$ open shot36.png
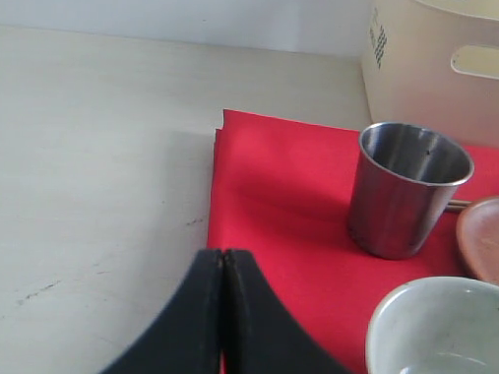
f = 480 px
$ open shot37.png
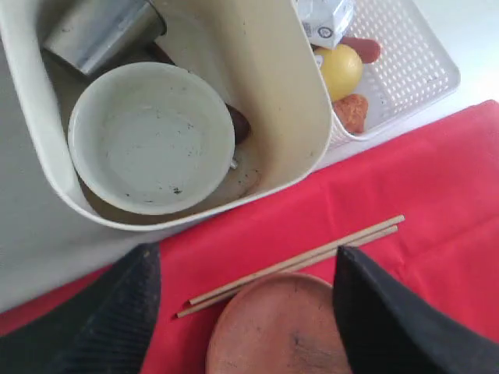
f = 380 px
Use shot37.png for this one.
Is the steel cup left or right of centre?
left
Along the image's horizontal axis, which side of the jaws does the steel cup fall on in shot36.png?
right
